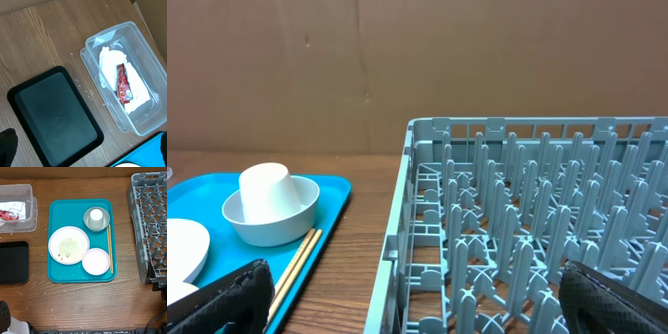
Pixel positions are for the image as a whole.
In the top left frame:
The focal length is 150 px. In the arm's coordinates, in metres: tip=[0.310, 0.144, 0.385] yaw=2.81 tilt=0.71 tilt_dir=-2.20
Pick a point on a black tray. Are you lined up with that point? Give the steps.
Black tray: at (55, 123)
Going straight down, the gripper lands at: (58, 121)
Offset right in the picture ≈ -0.011 m
Offset up in the picture ≈ -0.006 m
Picture right, in the arm's axes = (cos(yaw), sin(yaw)) = (cos(2.81), sin(2.81)) = (-0.946, 0.326)
Picture up, in the arm's axes = (-sin(yaw), cos(yaw)) = (-0.326, -0.946)
Move = offset right × picture right + offset up × picture up = -0.011 × (-0.946, 0.326) + (-0.006) × (-0.326, -0.946) = (0.012, 0.002) m
Goal = tip + move = (0.310, 0.144) + (0.012, 0.002) = (0.322, 0.146) m
Length of the move = √(0.012² + 0.002²) = 0.012 m
Lined up (within 0.02 m)? 0.012 < 0.02, so yes
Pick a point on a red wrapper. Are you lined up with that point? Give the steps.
Red wrapper: at (123, 83)
Going straight down, the gripper lands at: (58, 121)
Offset right in the picture ≈ 0.201 m
Offset up in the picture ≈ 0.123 m
Picture right, in the arm's axes = (cos(yaw), sin(yaw)) = (cos(2.81), sin(2.81)) = (-0.946, 0.326)
Picture up, in the arm's axes = (-sin(yaw), cos(yaw)) = (-0.326, -0.946)
Move = offset right × picture right + offset up × picture up = 0.201 × (-0.946, 0.326) + 0.123 × (-0.326, -0.946) = (-0.230, -0.051) m
Goal = tip + move = (0.310, 0.144) + (-0.230, -0.051) = (0.080, 0.093) m
Length of the move = √((-0.230)² + (-0.051)²) = 0.236 m
Lined up (within 0.02 m)? 0.236 ≥ 0.02, so no
